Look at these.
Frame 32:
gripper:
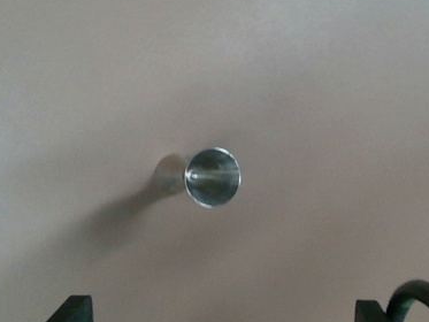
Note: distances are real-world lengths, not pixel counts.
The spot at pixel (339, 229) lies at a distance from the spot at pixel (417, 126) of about 19.0 cm.
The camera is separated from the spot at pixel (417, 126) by 59.3 cm.
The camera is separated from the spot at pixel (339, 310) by 54.2 cm.
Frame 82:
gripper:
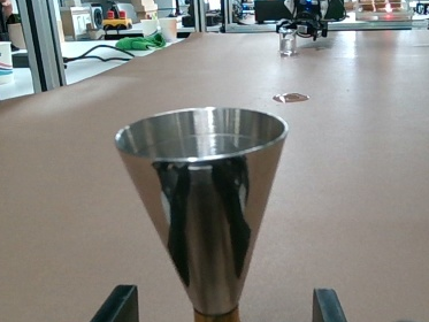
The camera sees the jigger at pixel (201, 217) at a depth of 11.2 cm.
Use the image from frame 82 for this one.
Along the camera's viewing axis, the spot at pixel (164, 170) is 10.5 cm out.
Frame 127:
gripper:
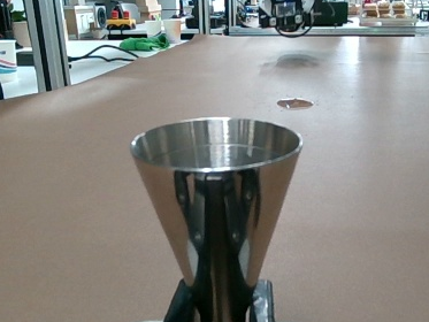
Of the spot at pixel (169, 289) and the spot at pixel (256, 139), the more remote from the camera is the spot at pixel (169, 289).
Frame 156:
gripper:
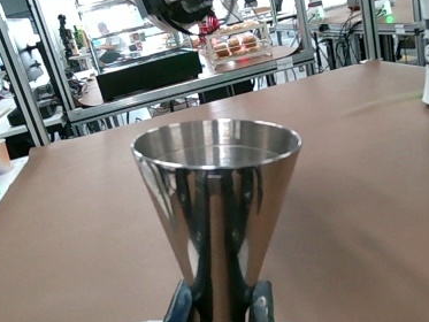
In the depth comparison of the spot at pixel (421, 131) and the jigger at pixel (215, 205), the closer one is the jigger at pixel (215, 205).
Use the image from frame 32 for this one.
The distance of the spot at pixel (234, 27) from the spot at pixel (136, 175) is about 19.6 cm.
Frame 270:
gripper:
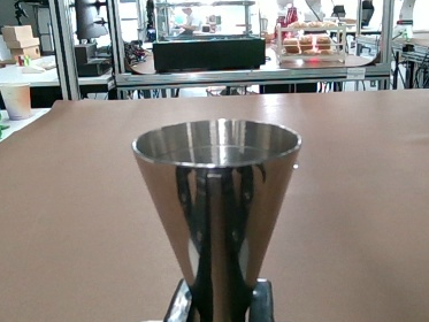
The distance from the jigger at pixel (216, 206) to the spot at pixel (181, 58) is 186.0 cm.
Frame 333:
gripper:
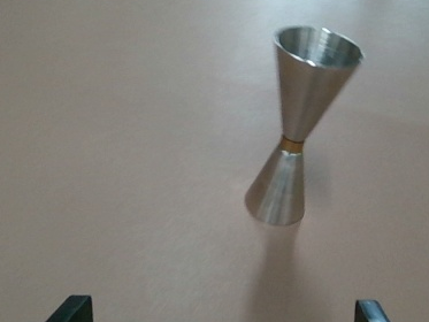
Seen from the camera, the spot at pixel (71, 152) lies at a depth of 32.1 cm.
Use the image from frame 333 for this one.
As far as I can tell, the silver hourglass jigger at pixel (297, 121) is 24.6 cm from the camera.
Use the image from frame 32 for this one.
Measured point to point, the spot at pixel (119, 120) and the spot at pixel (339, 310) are 34.8 cm apart.
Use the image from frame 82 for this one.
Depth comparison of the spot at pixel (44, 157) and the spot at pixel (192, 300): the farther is the spot at pixel (44, 157).
